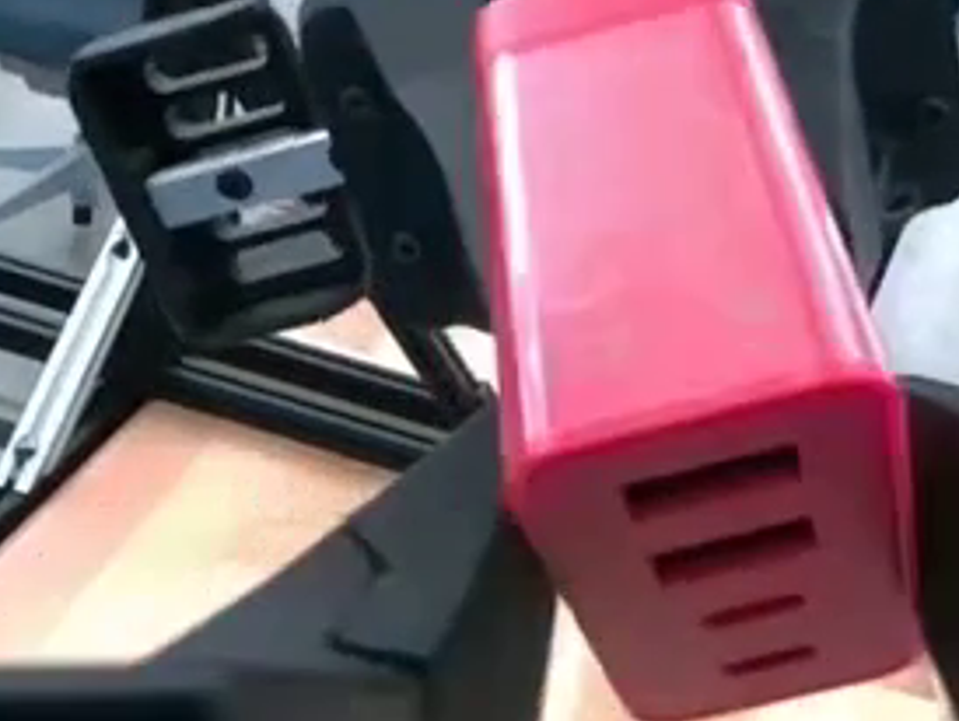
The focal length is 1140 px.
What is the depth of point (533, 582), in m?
0.083
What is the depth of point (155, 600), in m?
0.528
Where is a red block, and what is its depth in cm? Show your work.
Pixel: (694, 386)
Opposite edges: (502, 377), (860, 294)
Size in the image = sqrt((860 - 502)**2 + (377 - 294)**2) = 367 px
Physical size ~ 2.6 cm
Depth = focal length * physical size / size in the image = 1140 * 2.6 / 367 = 8.1 cm
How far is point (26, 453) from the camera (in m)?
0.574
